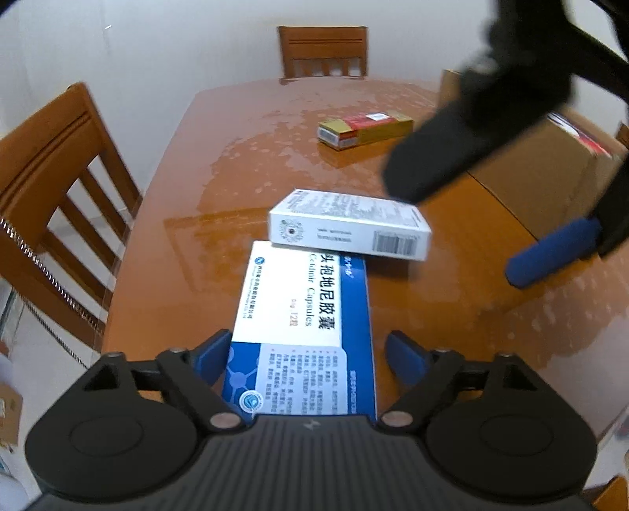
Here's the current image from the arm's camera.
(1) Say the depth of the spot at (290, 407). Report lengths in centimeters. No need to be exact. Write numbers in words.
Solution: Twelve centimetres.
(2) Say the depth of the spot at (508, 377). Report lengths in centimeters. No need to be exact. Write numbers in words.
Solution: Eight centimetres.
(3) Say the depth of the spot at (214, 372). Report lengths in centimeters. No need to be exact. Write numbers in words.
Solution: Twelve centimetres.
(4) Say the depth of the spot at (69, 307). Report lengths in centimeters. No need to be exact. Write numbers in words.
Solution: Twenty-seven centimetres.
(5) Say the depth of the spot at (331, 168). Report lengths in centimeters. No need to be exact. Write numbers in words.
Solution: Twenty-nine centimetres.
